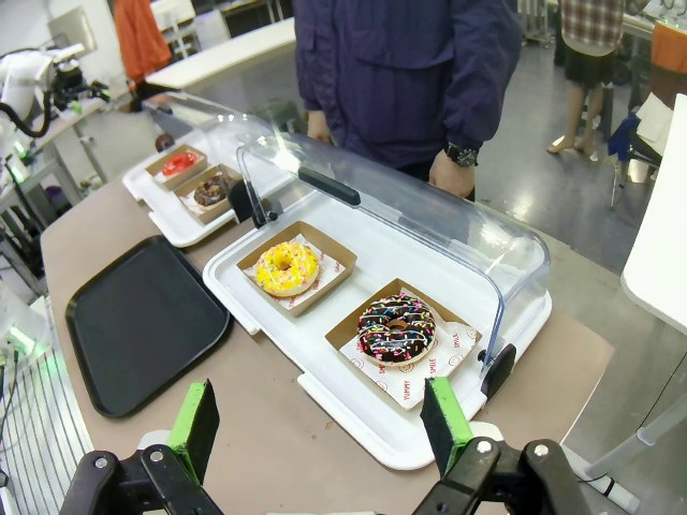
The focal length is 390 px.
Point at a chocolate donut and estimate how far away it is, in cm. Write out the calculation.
Location: (397, 327)
Endpoints: (357, 329), (435, 329)
Apparent span = 435 - 357 = 78 px
True span ≈ 9.1 cm
Distance = focal length * true span / apparent span = 390 * 9.1 / 78 = 45.5 cm
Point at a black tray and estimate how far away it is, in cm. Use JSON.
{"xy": [144, 319], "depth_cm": 57.9}
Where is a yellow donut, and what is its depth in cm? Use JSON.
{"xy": [287, 268], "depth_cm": 56.6}
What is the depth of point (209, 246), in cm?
67.8
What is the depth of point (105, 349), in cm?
54.7
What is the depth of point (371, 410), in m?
0.417
